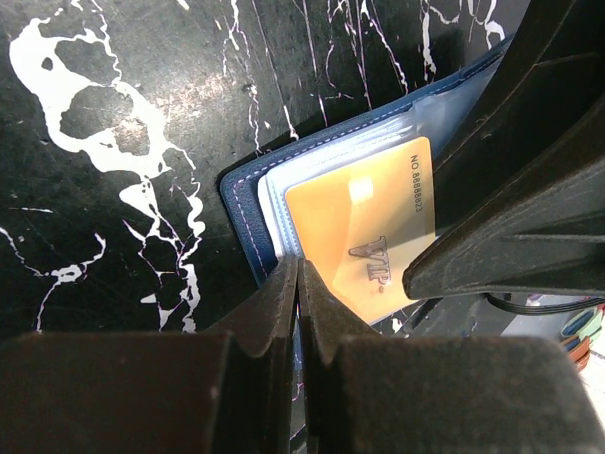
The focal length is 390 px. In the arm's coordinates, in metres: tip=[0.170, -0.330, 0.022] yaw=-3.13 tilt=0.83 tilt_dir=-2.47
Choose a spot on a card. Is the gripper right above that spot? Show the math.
Card: pixel (368, 231)
Going straight down, the gripper lands at: (285, 260)
Offset right in the picture: about 0.023 m
Offset up in the picture: about 0.014 m
Picture right, in the arm's axes = (cos(yaw), sin(yaw)) = (cos(-3.13), sin(-3.13)) = (-1.000, -0.012)
Picture up, in the arm's axes = (-sin(yaw), cos(yaw)) = (0.012, -1.000)
Move = offset right * picture right + offset up * picture up = 0.023 * (-1.000, -0.012) + 0.014 * (0.012, -1.000) = (-0.023, -0.014) m
New position = tip + move = (0.170, -0.330) + (-0.023, -0.014) = (0.147, -0.344) m
Length of the move = sqrt((-0.023)^2 + (-0.014)^2) = 0.027 m
Lined up (within 0.02 m)? 0.027 >= 0.02, so no
